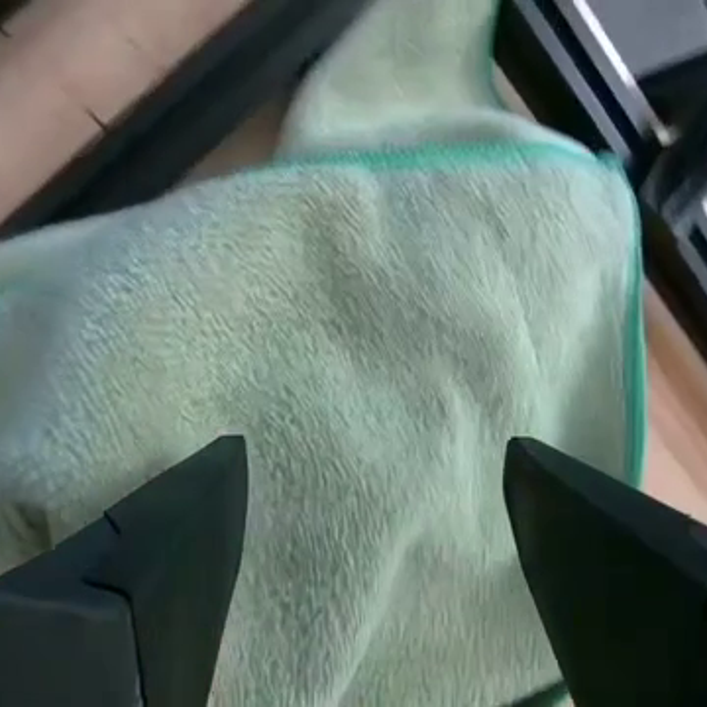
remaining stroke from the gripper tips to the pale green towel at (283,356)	35 mm
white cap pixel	can't see any white cap
